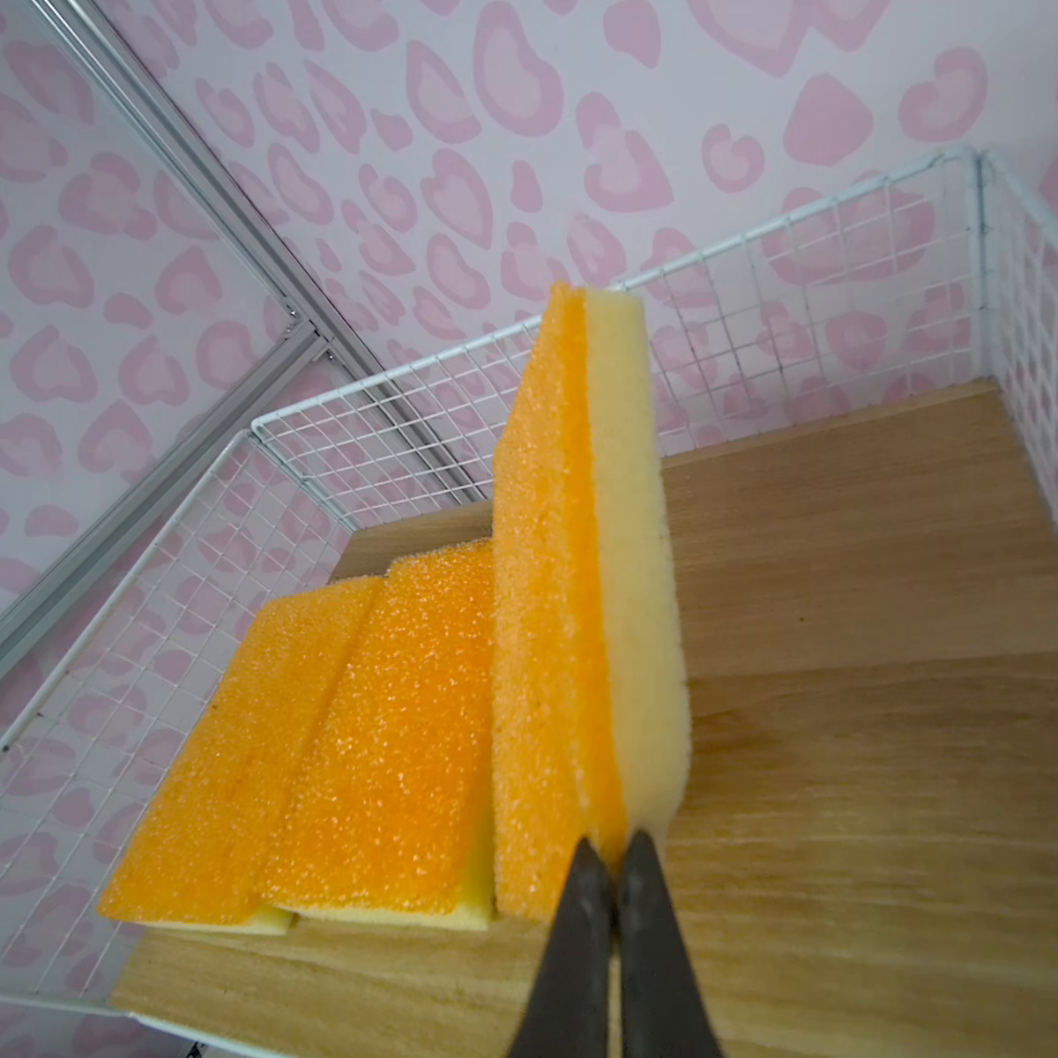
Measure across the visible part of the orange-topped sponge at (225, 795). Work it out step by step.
Actual span ≈ 11.7 cm
Endpoints: (190, 927), (279, 599)
Span in the image = √((279 − 190)² + (927 − 599)²) = 340 px
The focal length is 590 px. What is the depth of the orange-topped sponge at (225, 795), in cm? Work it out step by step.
Distance from the camera = focal length × actual span / span in the image = 590 × 11.7 / 340 = 20.3 cm
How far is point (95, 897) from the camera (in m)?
0.624
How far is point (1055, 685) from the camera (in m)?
0.132
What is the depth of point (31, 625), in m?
0.531
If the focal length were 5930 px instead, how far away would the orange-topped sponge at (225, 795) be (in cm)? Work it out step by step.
Distance from the camera = focal length × actual span / span in the image = 5930 × 11.7 / 340 = 204.1 cm
